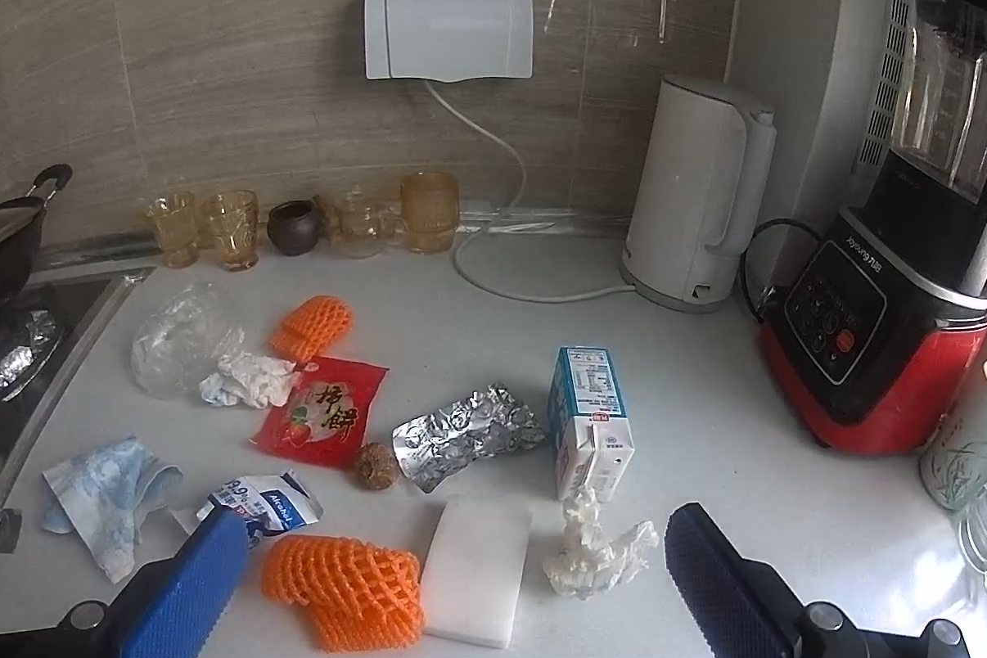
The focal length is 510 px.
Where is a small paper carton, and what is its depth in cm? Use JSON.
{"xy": [590, 436], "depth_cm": 32.5}
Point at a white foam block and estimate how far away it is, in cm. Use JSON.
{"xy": [481, 539], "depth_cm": 31.7}
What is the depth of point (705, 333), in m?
0.517
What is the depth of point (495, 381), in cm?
45.6
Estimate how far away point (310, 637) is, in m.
0.278
